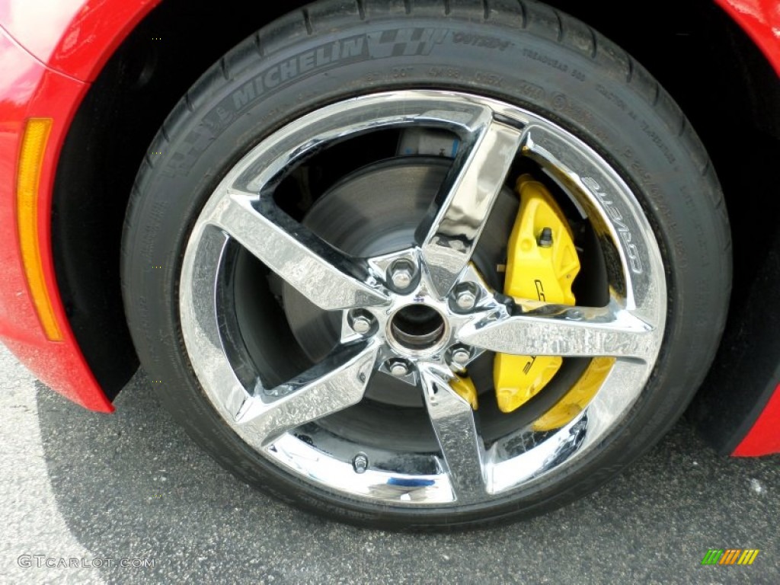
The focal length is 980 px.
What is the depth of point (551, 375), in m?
1.076
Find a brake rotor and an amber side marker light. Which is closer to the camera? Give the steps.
Brake rotor: pixel (381, 231), depth: about 105.9 cm
Amber side marker light: pixel (30, 219), depth: about 92.3 cm
Comparison: 92.3 < 105.9
Answer: amber side marker light
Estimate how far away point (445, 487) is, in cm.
107.7
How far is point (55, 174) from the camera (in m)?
0.914
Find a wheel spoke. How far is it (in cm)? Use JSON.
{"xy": [564, 333], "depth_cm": 98.6}
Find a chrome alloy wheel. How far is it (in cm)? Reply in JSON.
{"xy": [421, 305], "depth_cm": 98.7}
